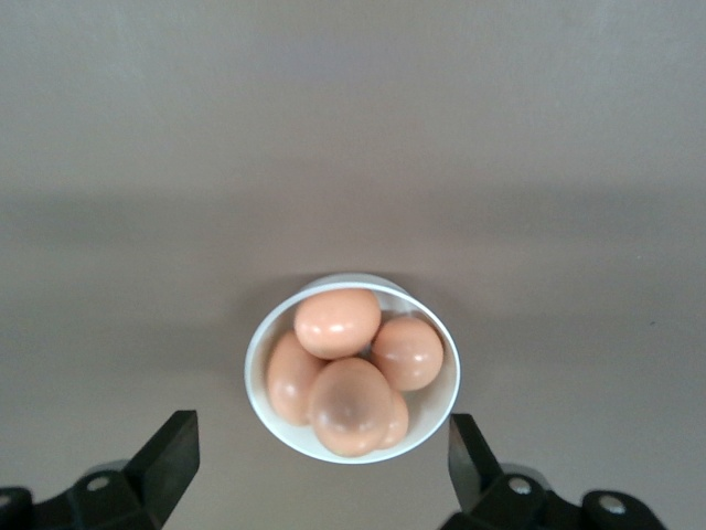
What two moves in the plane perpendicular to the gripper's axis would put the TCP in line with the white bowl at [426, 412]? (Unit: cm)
Shift 5.3 cm to the right and 3.6 cm down.
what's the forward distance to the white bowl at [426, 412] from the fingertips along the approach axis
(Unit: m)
The white bowl at [426, 412]: 0.084 m.
